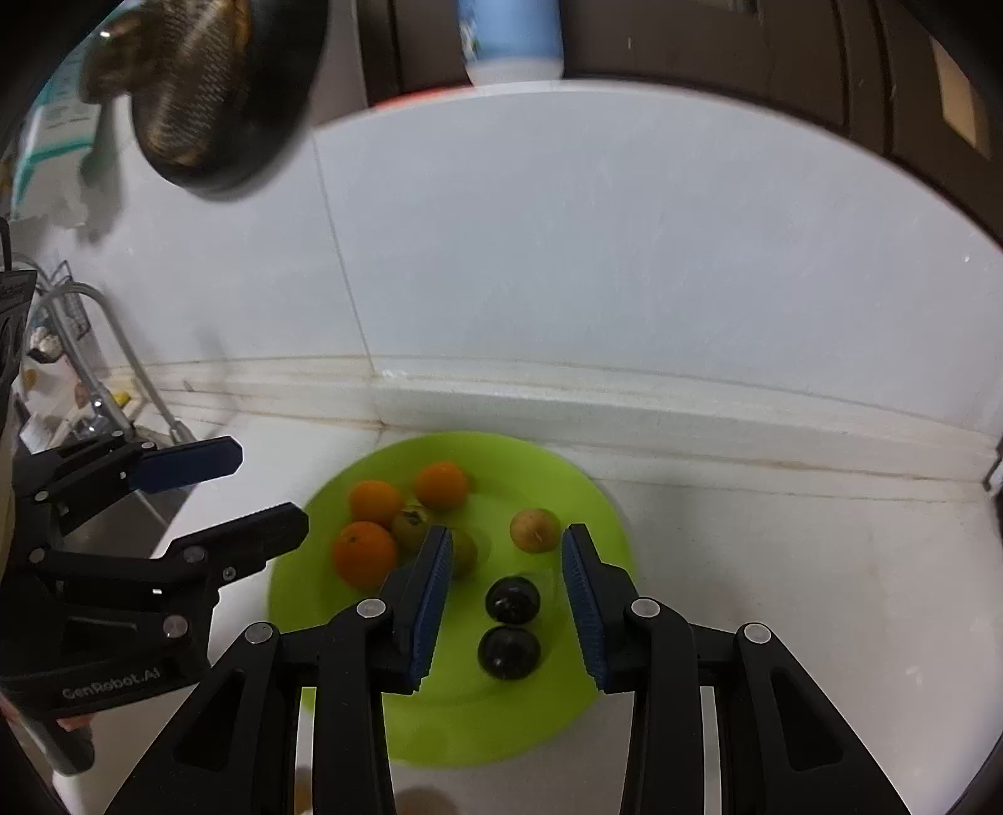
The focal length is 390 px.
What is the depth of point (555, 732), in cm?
13.5
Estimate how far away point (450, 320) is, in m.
0.255
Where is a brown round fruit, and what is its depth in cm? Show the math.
Pixel: (534, 530)
Opposite edges: (534, 509), (534, 553)
Size in pixels = 553 - 509 = 44 px
Actual size ≈ 2.5 cm
Distance = focal length · actual size / size in pixels = 390 · 2.5 / 44 = 22.2 cm
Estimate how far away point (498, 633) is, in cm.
16.6
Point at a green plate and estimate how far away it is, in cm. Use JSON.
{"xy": [464, 717], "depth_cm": 14.9}
